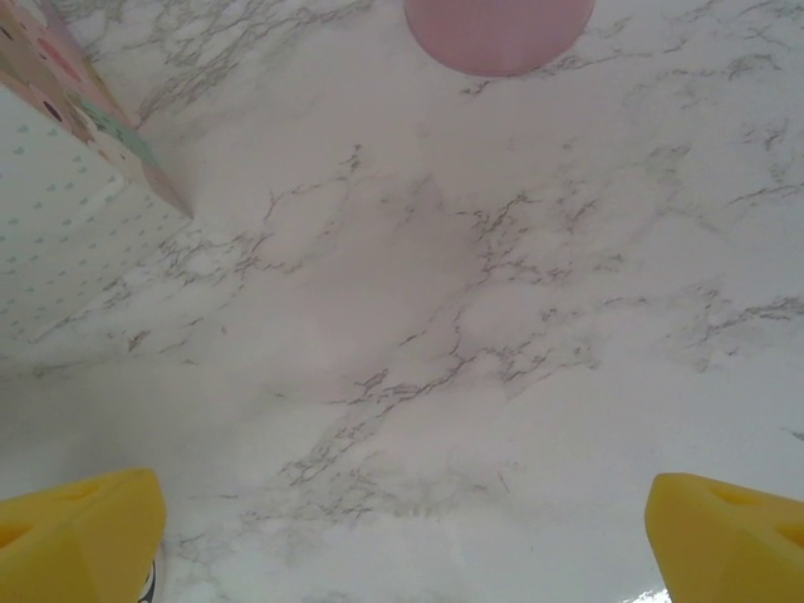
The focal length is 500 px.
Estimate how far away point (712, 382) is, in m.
0.224
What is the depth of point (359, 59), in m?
0.281
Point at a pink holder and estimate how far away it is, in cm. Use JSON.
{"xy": [475, 37], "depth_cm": 24.2}
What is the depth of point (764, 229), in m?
0.234
